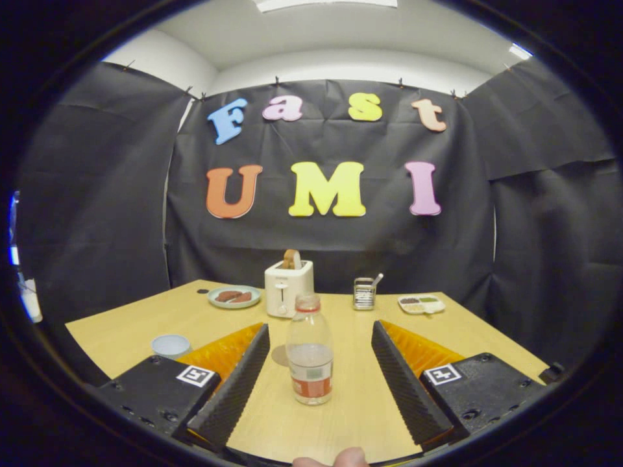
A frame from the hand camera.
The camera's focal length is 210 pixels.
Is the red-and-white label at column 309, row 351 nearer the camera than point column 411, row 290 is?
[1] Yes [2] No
1
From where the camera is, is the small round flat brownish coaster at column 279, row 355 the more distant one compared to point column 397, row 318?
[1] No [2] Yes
1
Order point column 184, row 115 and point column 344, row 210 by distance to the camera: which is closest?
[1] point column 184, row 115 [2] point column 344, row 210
2
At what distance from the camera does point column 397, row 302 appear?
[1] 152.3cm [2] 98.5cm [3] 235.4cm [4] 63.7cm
4
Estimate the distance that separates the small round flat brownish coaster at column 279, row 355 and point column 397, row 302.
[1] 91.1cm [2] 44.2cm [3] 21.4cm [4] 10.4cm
2
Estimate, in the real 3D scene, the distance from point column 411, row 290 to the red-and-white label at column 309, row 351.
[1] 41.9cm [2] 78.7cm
2
